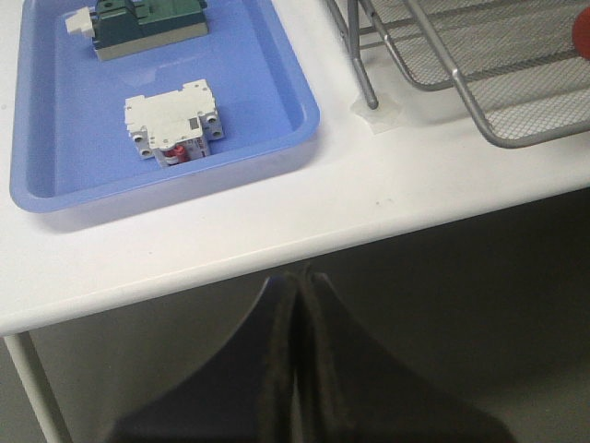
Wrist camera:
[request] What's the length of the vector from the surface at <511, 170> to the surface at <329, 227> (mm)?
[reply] ~158 millimeters
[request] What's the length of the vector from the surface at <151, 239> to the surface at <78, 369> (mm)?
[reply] ~701 millimeters
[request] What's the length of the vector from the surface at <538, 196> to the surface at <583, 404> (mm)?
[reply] ~720 millimeters
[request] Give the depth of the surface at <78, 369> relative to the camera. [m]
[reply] ~0.909 meters
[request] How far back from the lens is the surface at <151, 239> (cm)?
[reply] ~36.4 centimeters
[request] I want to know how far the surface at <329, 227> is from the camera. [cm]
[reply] ~35.9 centimeters
